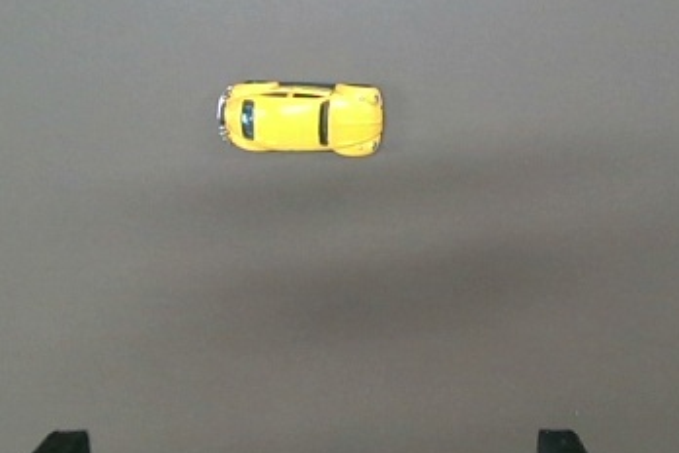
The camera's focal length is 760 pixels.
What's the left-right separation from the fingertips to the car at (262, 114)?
Should be 56 millimeters to the left.
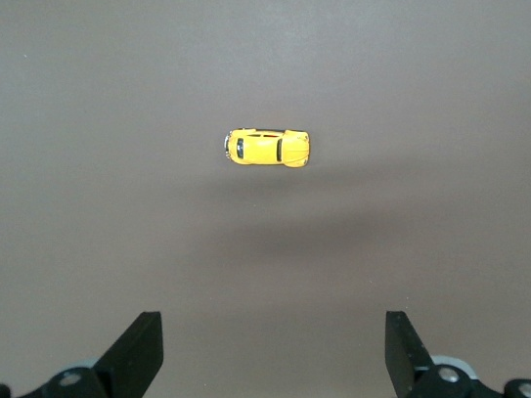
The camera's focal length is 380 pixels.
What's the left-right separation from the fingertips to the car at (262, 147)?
Should be 36 millimeters to the left.
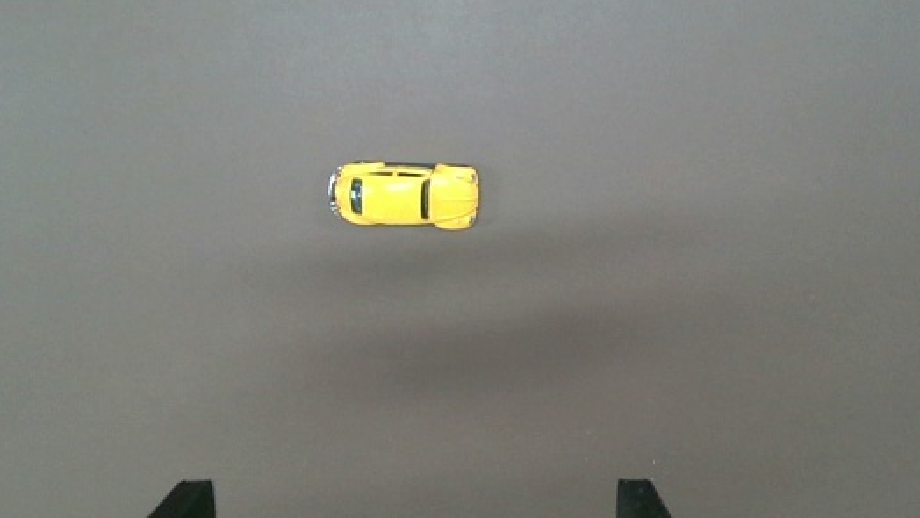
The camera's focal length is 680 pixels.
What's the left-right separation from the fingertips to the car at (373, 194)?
Should be 53 millimeters to the left.
